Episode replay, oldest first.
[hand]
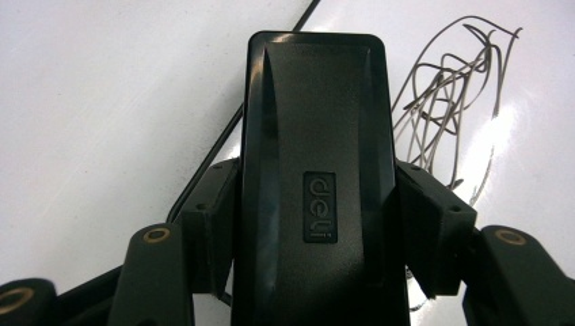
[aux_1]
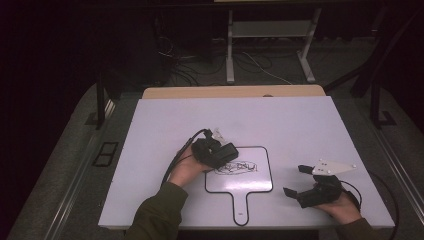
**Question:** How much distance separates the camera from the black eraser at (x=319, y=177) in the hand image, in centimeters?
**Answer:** 8.1 centimetres

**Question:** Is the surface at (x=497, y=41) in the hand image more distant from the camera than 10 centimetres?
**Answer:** yes

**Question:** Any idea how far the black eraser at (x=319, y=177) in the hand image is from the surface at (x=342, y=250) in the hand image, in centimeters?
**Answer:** 2.0 centimetres

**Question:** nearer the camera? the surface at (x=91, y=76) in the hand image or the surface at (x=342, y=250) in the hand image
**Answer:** the surface at (x=342, y=250) in the hand image

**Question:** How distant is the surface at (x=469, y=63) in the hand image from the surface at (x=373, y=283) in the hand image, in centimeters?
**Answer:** 11.6 centimetres

